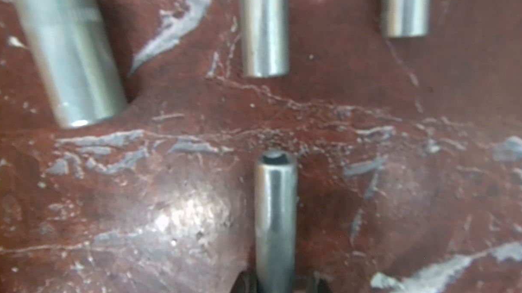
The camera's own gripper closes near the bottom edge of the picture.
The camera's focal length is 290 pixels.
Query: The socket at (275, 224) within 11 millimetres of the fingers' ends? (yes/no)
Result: No.
